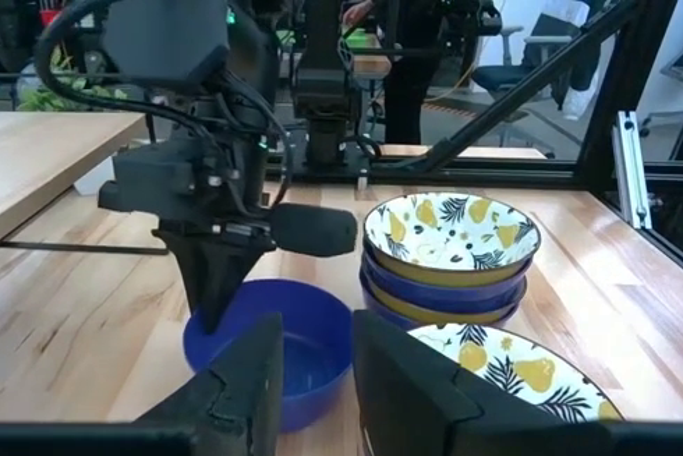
**how far forward along the gripper's axis is the blue bowl near column 311, row 366 relative to the finger tips
Measure in millimetres. No need to be exact. Number only.**
176

**Homework: given the wrist camera view, must the robot's hand move up or down to point directly at the blue bowl near column 311, row 366?**
down

